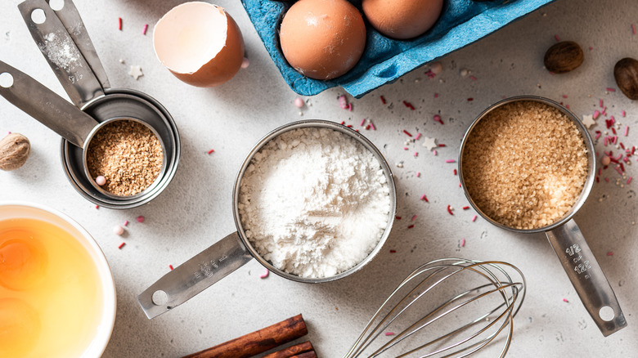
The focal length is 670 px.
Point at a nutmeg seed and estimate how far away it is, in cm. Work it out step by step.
Position in the image: (563, 57)
Opposite edges: (545, 64), (581, 51)
Size in the image = sqrt((581 - 545)^2 + (64 - 51)^2) = 38 px
Real size ≈ 2.1 cm
Distance = focal length * real size / size in the image = 670 * 2.1 / 38 = 37.0 cm
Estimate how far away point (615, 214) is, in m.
0.38
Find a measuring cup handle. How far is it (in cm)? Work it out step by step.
Position in the image: (587, 277)
Opposite edges: (559, 226), (616, 330)
Size in the image = sqrt((616 - 559)^2 + (330 - 226)^2) = 119 px
Real size ≈ 6.2 cm
Distance = focal length * real size / size in the image = 670 * 6.2 / 119 = 34.9 cm
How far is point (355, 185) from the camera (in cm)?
33.9
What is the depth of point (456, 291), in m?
0.38
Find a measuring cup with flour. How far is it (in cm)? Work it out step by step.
Position in the image: (294, 213)
Opposite edges: (142, 306), (383, 157)
Size in the image = sqrt((383 - 142)^2 + (306 - 157)^2) = 283 px
Real size ≈ 14.4 cm
Distance = focal length * real size / size in the image = 670 * 14.4 / 283 = 34.1 cm
